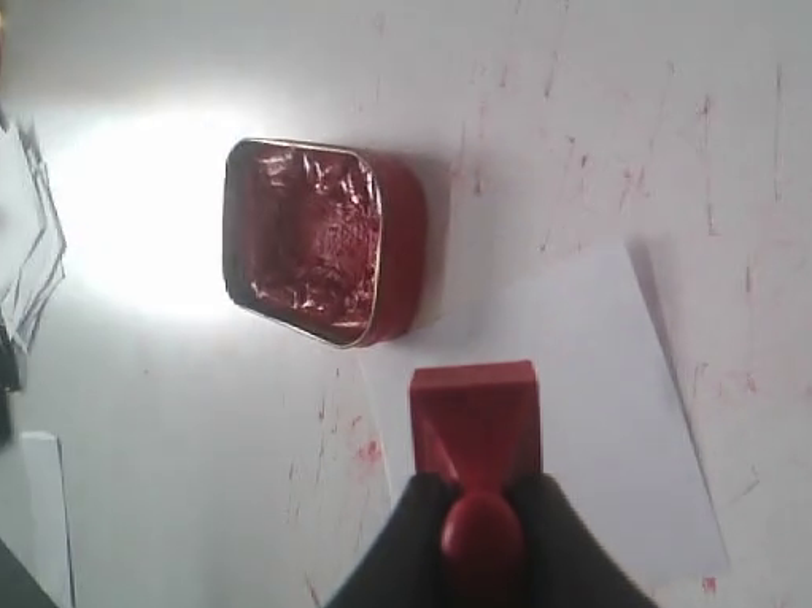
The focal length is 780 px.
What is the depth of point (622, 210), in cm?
24.4
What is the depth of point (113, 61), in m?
0.54
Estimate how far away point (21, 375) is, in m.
0.75
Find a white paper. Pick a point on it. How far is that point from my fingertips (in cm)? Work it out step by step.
Where the fingertips would meet: pixel (476, 568), depth ≈ 12.0 cm
White paper: pixel (42, 451), depth ≈ 73.8 cm
Forward = object depth − fingertip depth = 73.8 − 12.0 = 61.8 cm
Right of the fingertips ≈ -39.7 cm
Down from the fingertips ≈ 6.3 cm
Total distance = √(forward² + right² + down²) = √(61.8² + (-39.7)² + 6.3²) = 73.7 cm
